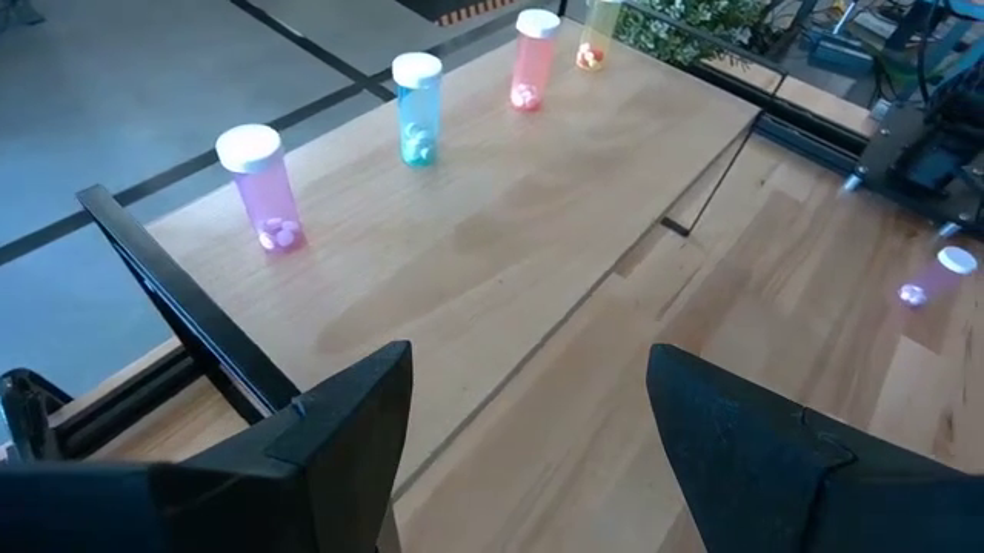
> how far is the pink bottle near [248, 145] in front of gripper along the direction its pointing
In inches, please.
Close to 4.9 in.
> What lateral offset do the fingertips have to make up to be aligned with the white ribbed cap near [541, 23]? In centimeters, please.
1.9 cm to the right, roughly.
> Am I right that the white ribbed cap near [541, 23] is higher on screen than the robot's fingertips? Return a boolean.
True.
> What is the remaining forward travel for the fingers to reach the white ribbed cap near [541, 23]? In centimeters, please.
Around 26.0 cm to go.
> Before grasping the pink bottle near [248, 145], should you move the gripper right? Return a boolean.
false
